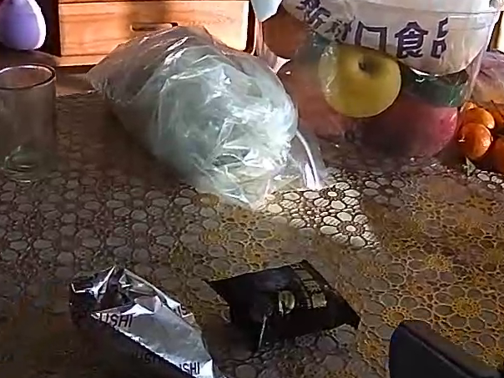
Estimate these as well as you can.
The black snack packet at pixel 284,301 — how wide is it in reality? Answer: approximately 4.1 centimeters
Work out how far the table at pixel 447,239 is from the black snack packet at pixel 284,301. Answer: approximately 16.7 centimeters
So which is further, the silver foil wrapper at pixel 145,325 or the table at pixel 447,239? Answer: the table
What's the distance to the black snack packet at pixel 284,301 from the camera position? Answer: approximately 31.7 centimeters
